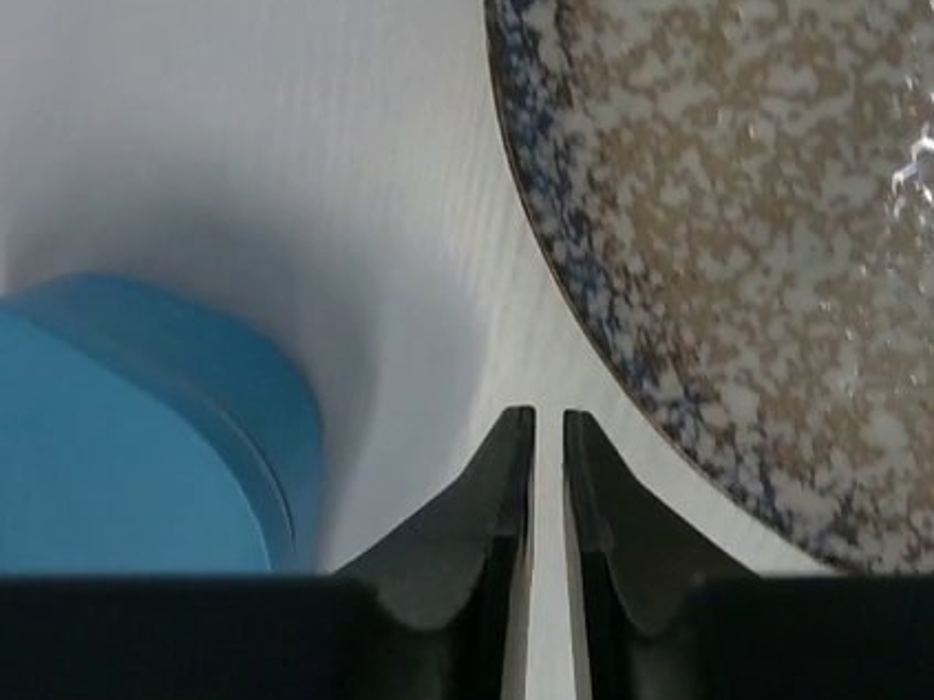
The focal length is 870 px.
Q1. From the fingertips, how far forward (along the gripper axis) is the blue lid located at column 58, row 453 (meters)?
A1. 0.017m

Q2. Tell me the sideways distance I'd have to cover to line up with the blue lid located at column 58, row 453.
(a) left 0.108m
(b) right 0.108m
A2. (a)

